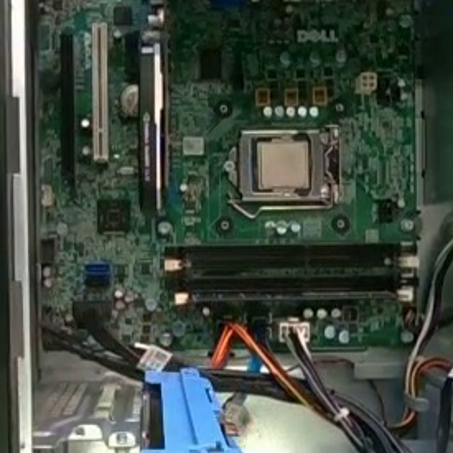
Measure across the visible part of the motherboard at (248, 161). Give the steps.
True size ≈ 24.3 cm
Opposite edges: (38, 161), (415, 161)
Apparent size = 415 − 38 = 377 px
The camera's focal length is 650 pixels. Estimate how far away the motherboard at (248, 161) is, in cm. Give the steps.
Depth = focal length × true size ÷ apparent size = 650 × 24.3 ÷ 377 = 41.9 cm
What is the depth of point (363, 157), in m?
0.42
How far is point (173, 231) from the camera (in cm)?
41.9
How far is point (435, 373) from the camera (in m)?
0.39
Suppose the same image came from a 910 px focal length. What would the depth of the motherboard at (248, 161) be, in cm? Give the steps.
Depth = focal length × true size ÷ apparent size = 910 × 24.3 ÷ 377 = 58.7 cm
